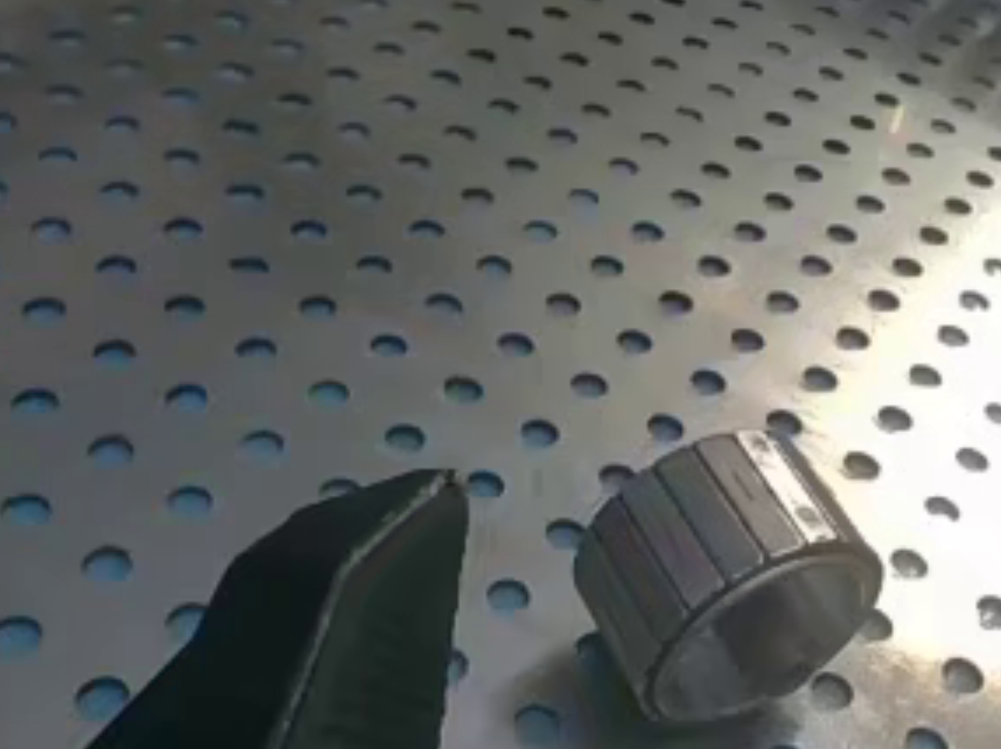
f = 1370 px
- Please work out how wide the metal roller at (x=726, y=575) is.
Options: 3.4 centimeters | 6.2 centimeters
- 3.4 centimeters
